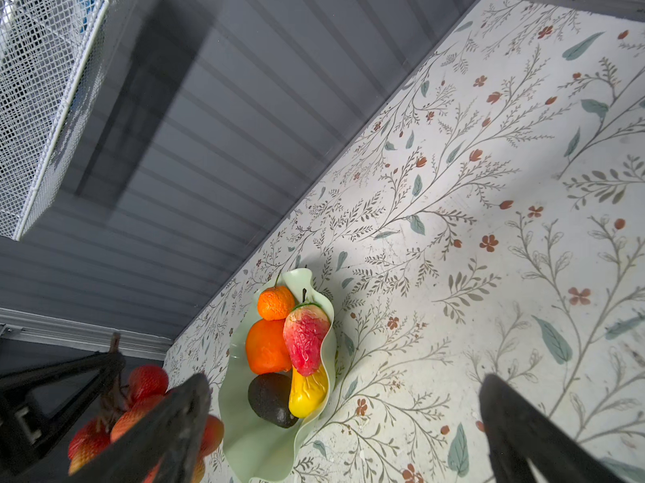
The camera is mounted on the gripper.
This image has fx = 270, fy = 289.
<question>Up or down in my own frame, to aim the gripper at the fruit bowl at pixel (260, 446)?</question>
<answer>down</answer>
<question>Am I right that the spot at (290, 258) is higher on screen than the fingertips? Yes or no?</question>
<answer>yes</answer>
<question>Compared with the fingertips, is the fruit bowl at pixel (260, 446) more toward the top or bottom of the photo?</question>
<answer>bottom</answer>
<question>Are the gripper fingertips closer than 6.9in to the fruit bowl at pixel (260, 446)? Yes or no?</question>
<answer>no</answer>
